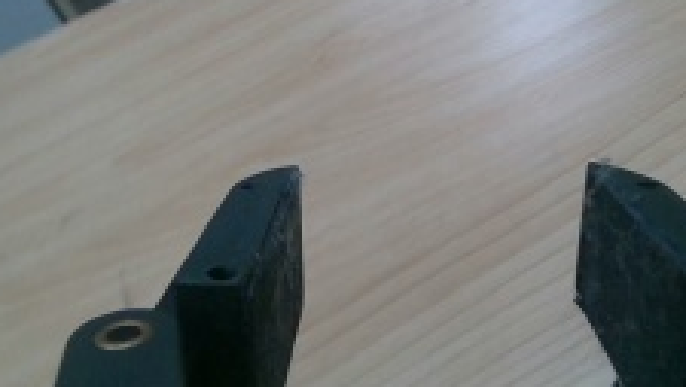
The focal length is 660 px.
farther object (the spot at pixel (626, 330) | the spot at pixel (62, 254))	The spot at pixel (62, 254)
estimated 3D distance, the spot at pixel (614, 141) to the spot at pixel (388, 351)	13.4 cm
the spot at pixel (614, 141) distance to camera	28.1 cm
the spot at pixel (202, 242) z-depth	8.3 cm
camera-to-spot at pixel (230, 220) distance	8.8 cm
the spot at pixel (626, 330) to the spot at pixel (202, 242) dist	5.7 cm
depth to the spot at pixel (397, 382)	23.7 cm
